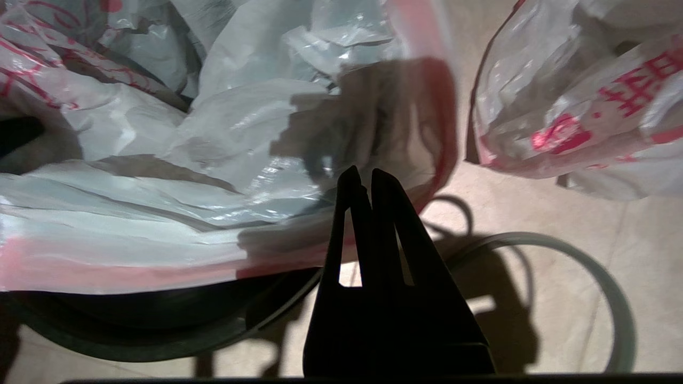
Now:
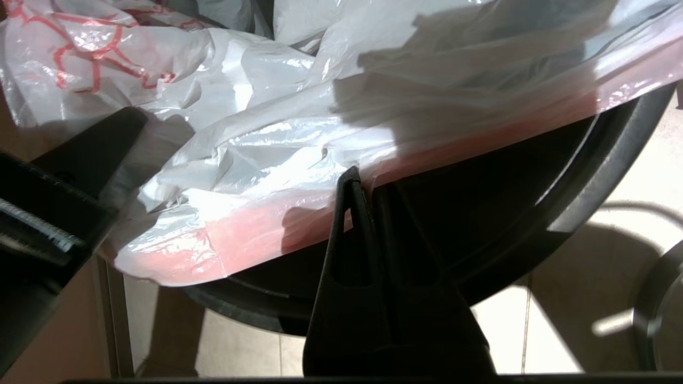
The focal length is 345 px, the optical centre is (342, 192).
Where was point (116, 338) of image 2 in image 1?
out of view
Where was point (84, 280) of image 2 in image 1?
out of view
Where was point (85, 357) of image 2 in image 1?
out of view
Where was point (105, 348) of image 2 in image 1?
out of view
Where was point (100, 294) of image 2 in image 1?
out of view
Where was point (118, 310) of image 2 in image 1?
out of view
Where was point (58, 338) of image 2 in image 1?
out of view
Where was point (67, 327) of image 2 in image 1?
out of view
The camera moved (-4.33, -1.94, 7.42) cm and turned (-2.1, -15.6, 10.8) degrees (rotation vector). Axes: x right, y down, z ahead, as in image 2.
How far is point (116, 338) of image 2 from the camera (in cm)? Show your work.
In image 1: out of view, so can't triangulate
Depth ~ 56.8 cm
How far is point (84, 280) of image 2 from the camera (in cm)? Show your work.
In image 1: out of view, so can't triangulate
Depth ~ 53.0 cm
